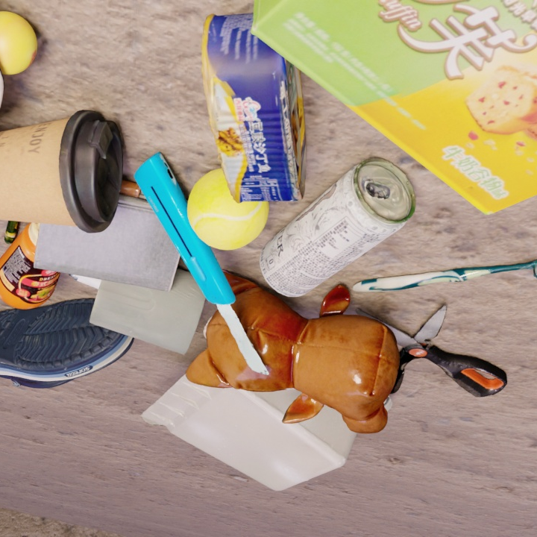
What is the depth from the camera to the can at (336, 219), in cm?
55.7
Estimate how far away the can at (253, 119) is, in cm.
44.8
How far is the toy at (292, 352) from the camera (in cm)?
67.1
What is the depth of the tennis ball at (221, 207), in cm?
54.8
